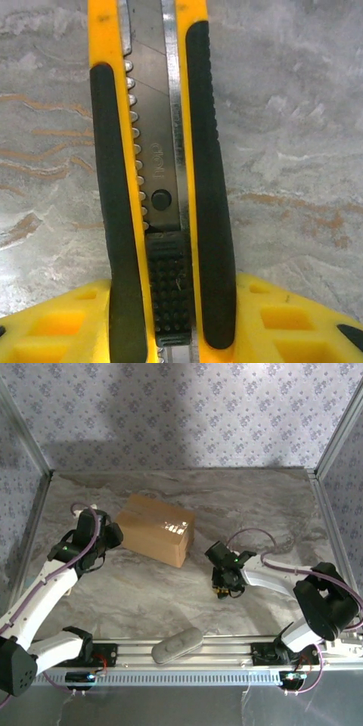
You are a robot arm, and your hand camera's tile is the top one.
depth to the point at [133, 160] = 8 centimetres
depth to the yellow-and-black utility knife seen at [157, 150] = 8 centimetres
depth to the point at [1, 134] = 9 centimetres
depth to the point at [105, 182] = 7 centimetres
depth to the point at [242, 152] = 9 centimetres
